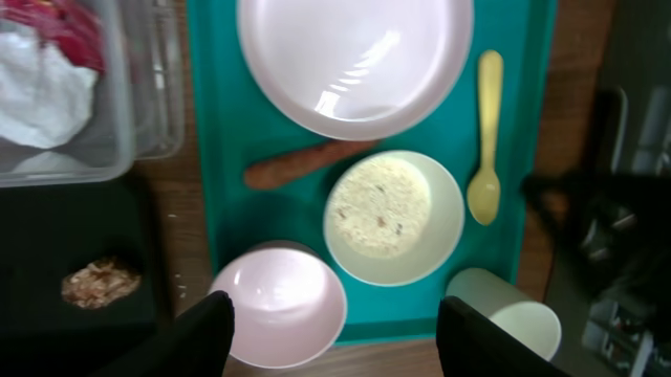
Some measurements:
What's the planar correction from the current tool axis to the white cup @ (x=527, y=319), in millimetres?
right 164 millimetres, down 155 millimetres
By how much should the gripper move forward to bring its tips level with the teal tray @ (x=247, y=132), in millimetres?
about 220 millimetres
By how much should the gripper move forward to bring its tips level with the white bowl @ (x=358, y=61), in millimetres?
about 239 millimetres
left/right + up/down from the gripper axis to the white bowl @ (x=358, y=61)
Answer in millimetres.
right 19 millimetres, up 43 millimetres
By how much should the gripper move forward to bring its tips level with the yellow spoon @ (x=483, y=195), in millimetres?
about 221 millimetres
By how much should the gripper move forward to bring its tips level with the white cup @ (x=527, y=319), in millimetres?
about 140 millimetres
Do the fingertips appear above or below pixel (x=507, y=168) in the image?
below
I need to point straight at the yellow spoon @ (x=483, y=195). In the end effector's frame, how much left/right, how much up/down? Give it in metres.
right 0.142 metres, down 0.077 metres
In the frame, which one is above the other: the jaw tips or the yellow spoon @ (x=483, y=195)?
the yellow spoon @ (x=483, y=195)
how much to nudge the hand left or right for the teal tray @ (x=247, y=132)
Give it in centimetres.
left 7.7 centimetres
